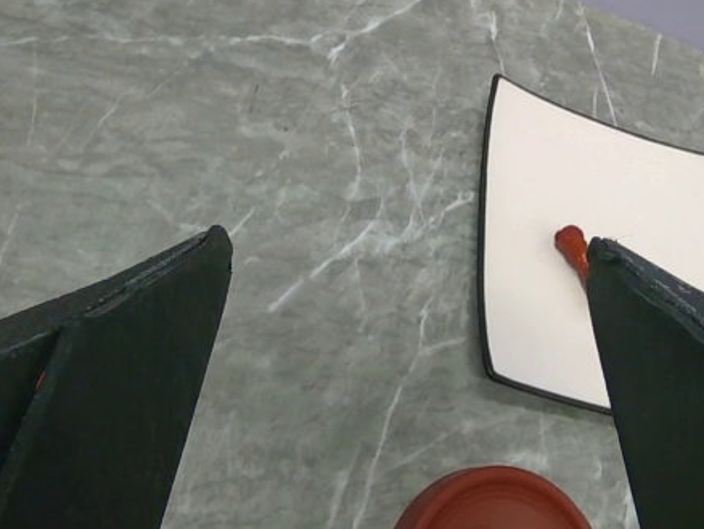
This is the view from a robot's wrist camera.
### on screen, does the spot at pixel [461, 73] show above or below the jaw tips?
Above

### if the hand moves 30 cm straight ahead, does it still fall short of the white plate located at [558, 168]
Nope

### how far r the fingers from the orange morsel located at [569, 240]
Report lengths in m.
~0.265 m

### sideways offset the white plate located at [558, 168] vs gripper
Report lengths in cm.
9.2 cm to the right

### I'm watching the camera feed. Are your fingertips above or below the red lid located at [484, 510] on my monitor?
Above

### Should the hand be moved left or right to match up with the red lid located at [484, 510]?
Right

